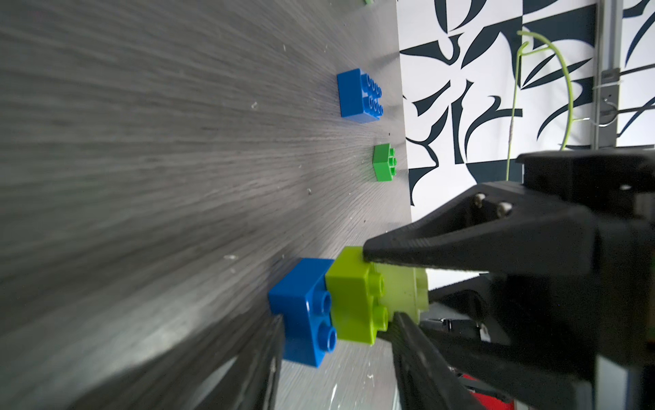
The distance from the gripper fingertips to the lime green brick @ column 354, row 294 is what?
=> Looks like 16 mm.
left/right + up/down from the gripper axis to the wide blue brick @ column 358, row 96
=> It's 19 mm right and 74 mm up in the gripper's frame.
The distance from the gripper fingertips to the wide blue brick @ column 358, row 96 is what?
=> Looks like 144 mm.
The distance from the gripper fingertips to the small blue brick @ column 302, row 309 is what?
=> Looks like 19 mm.
